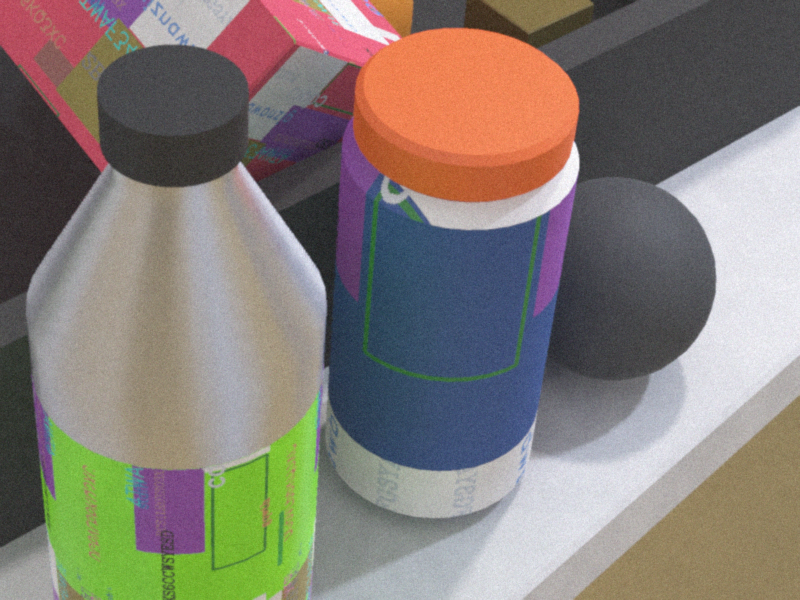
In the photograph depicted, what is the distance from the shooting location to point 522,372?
0.50m

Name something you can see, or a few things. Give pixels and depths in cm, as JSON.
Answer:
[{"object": "jar", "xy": [447, 267], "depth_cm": 46.6}]

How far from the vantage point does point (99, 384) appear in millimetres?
385

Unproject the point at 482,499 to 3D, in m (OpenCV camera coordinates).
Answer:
(0.024, 0.057, 0.532)

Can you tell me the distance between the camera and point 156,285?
377 millimetres

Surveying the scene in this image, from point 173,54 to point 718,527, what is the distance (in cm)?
136.2

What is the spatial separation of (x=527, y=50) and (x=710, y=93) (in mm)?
184

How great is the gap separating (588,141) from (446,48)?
0.467ft

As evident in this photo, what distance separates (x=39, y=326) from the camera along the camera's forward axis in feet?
1.29

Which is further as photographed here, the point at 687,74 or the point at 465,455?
the point at 687,74

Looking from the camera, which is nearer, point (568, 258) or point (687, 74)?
point (568, 258)

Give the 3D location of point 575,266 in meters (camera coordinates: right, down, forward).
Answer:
(0.052, -0.010, 0.546)

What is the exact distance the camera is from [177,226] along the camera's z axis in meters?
0.37

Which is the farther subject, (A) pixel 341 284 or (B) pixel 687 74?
(B) pixel 687 74

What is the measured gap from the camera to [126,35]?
0.51 m

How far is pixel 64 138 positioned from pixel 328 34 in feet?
0.54

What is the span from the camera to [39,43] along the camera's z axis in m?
0.52

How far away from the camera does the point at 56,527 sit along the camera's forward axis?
43.3 centimetres
